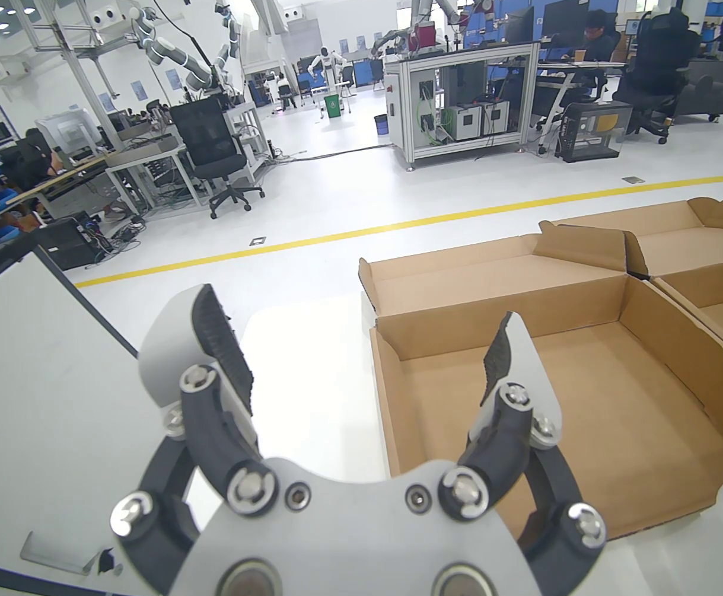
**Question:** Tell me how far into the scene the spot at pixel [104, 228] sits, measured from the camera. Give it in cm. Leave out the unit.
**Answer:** 321.4

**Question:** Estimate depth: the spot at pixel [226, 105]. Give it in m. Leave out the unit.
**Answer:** 3.271

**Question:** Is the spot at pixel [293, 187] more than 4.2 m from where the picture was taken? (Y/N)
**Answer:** N

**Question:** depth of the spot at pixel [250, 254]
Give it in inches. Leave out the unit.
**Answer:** 86.0

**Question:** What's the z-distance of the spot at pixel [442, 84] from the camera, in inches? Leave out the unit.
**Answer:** 111.4

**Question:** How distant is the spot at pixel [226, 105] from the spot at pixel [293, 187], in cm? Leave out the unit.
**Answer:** 138.1

